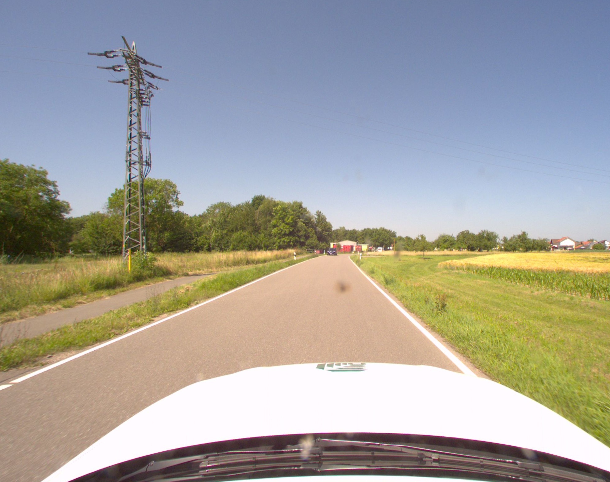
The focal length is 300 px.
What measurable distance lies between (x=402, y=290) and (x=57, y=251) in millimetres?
56567

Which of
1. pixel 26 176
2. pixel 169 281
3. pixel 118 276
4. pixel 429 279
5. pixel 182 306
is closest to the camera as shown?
pixel 182 306

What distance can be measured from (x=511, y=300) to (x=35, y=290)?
58.3 feet

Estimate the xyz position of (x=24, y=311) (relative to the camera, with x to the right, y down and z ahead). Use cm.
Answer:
(-767, 193, 929)

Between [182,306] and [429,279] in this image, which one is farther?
[429,279]

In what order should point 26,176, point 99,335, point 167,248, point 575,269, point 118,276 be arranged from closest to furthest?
point 99,335, point 118,276, point 575,269, point 26,176, point 167,248

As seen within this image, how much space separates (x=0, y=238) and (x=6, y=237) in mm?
5621

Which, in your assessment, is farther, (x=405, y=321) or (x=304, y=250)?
(x=304, y=250)

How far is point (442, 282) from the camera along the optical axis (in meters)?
19.2

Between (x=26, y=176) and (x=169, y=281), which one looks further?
(x=26, y=176)

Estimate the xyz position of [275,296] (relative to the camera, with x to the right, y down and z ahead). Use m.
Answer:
(-0.88, 1.76, 9.88)

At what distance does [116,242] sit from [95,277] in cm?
5367

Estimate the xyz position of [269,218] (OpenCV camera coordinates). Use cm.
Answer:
(-862, -580, 8078)

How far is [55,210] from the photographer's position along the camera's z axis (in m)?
43.4

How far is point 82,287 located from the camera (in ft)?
42.5

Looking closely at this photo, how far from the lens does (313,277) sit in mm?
16189

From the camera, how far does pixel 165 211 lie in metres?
69.2

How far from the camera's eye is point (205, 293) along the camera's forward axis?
1054 centimetres

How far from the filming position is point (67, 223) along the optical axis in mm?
47975

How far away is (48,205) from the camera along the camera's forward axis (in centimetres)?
4326

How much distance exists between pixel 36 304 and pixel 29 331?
3991 mm

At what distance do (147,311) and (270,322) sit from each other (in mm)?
3811

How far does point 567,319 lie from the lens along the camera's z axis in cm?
865
